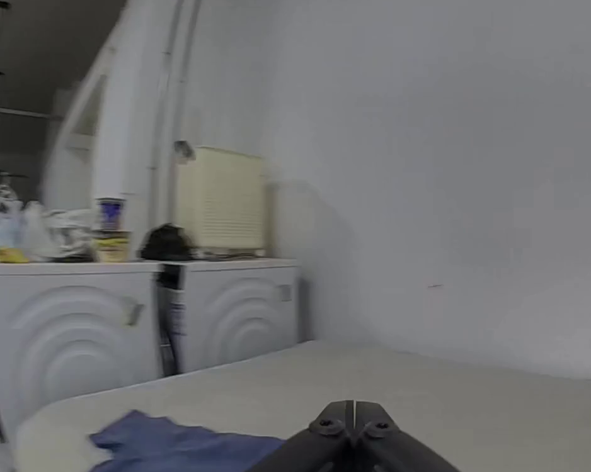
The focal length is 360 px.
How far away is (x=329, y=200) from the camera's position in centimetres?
163.5

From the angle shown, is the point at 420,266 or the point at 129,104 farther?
the point at 129,104

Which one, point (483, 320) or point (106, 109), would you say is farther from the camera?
point (106, 109)

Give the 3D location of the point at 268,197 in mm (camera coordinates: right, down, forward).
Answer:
(-150, -209, 1970)

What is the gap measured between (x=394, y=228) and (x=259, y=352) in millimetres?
741

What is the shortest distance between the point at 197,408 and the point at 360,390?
0.423 meters

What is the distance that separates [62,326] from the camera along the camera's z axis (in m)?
0.886

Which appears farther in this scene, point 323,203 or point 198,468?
point 323,203

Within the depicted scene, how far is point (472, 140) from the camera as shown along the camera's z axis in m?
1.148

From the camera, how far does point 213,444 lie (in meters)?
0.586

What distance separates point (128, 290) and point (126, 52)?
6.657ft

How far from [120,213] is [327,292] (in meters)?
0.948

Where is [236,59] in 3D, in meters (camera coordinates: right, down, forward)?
(-0.452, -1.253, 2.362)

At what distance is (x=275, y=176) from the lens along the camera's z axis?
1932mm

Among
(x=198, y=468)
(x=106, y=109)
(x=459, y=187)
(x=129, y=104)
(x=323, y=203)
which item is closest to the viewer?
(x=198, y=468)

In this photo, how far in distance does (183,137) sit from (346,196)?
1.223 metres

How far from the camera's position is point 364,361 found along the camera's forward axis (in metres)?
1.137

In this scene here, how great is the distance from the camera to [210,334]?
4.094 ft

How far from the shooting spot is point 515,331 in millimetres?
1000

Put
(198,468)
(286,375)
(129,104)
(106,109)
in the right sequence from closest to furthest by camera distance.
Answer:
(198,468) → (286,375) → (129,104) → (106,109)

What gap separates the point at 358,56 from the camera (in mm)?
1554

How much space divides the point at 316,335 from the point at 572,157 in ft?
4.312

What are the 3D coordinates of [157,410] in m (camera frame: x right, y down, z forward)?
(-0.342, 0.406, 0.757)
